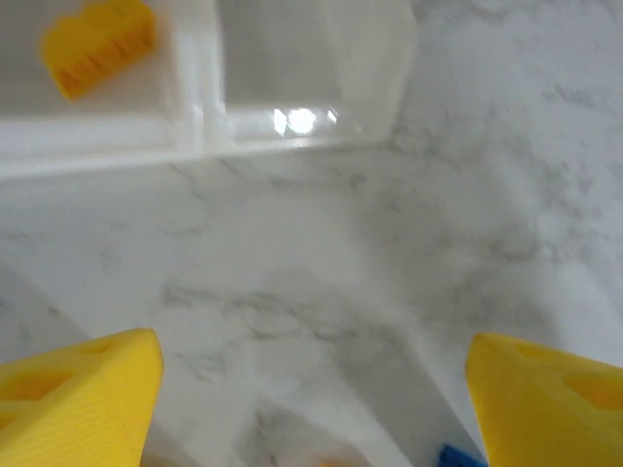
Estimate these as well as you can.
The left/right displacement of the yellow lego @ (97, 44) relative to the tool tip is 114 millimeters left.
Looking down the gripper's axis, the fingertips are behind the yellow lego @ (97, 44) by 149 millimeters.
